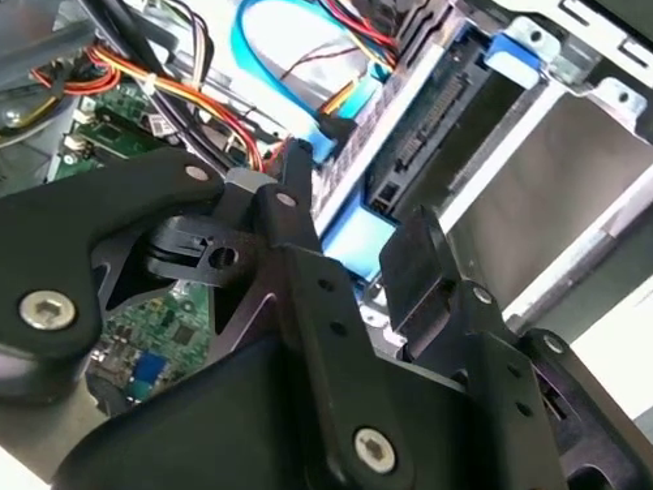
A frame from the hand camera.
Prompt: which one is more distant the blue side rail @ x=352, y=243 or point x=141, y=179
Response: blue side rail @ x=352, y=243

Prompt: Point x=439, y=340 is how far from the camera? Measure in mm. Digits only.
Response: 124

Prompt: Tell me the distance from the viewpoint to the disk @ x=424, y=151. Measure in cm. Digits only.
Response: 18.3

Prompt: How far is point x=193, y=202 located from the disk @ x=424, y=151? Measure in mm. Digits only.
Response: 103

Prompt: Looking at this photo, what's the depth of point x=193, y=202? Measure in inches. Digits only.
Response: 4.1

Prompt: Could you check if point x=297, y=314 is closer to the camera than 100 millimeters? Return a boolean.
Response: true

